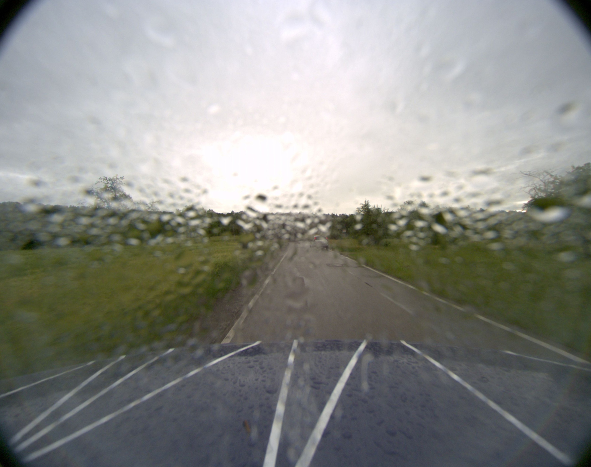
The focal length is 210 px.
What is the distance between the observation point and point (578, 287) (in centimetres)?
489

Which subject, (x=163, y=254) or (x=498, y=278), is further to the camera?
(x=163, y=254)

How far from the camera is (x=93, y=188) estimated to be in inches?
1065

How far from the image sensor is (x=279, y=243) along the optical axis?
25.0m

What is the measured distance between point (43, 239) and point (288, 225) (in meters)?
41.7

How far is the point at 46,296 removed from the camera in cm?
445

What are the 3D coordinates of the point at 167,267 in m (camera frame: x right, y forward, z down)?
(-5.01, 8.04, 1.23)

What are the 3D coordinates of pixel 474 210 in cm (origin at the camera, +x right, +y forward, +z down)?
(4417, 5166, -636)

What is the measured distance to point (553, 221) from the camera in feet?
42.3

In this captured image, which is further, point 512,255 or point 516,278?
point 512,255

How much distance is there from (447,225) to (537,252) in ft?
24.4

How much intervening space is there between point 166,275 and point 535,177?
45.5 meters

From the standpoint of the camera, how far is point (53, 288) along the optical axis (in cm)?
479

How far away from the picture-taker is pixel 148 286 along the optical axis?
4936mm

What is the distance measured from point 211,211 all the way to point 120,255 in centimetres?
5736

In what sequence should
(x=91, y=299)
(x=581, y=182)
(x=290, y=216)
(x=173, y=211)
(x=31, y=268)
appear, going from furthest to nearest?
(x=173, y=211), (x=290, y=216), (x=581, y=182), (x=31, y=268), (x=91, y=299)

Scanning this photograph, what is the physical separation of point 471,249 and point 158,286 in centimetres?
2812

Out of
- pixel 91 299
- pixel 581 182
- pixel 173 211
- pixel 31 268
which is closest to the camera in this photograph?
pixel 91 299

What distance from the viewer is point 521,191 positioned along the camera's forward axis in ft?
104

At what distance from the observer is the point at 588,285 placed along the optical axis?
5428mm

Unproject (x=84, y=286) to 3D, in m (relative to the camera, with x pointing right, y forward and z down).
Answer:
(-5.58, 5.46, 1.32)

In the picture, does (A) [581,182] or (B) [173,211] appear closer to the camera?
(A) [581,182]

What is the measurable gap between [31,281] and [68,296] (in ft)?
14.8
